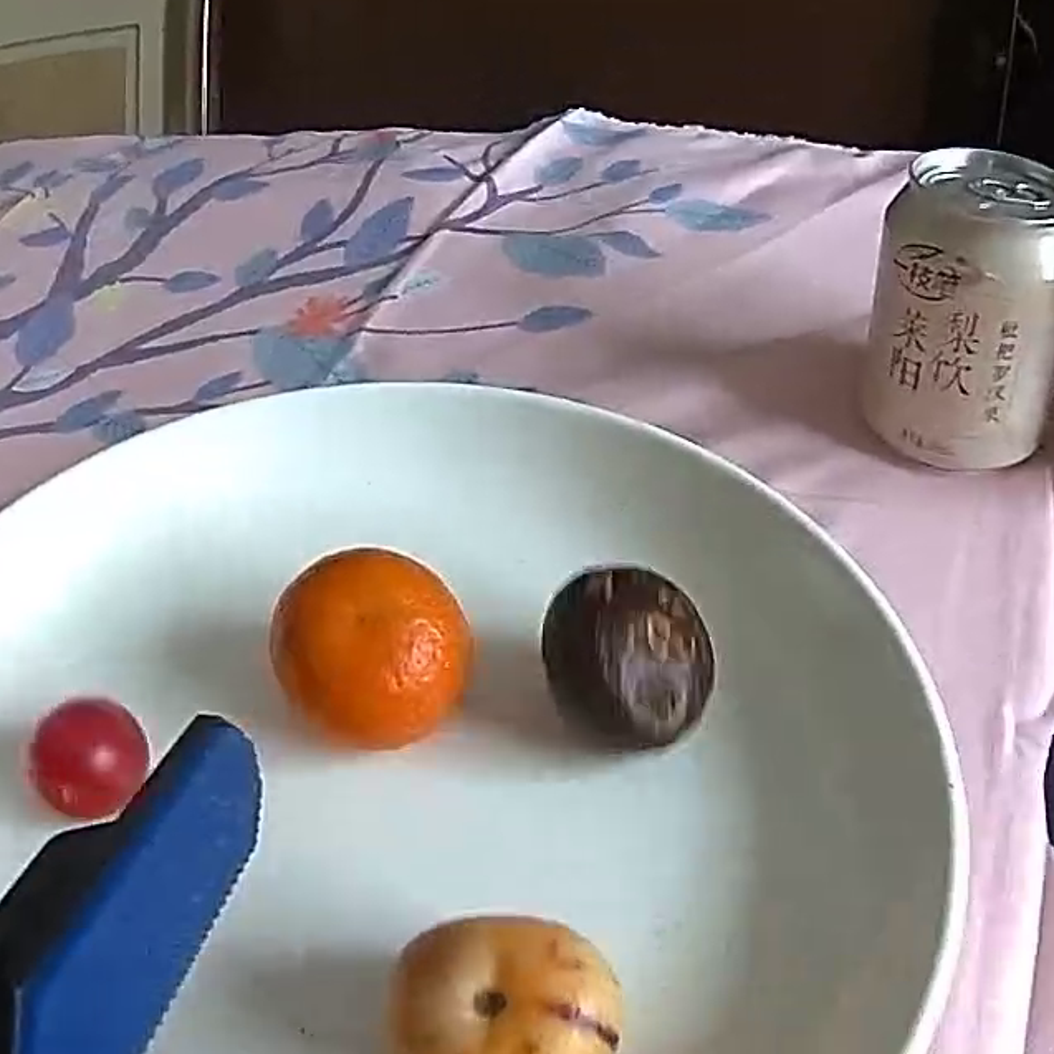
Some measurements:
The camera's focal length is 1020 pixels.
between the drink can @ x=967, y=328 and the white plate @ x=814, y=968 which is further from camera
The drink can

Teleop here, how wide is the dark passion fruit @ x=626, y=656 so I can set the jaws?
3.8 centimetres

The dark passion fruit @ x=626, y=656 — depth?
21.5 centimetres

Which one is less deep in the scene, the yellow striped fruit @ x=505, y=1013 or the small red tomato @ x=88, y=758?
The yellow striped fruit

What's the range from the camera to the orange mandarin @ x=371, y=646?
20.4 centimetres

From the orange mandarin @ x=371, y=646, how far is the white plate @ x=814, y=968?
11.0 centimetres

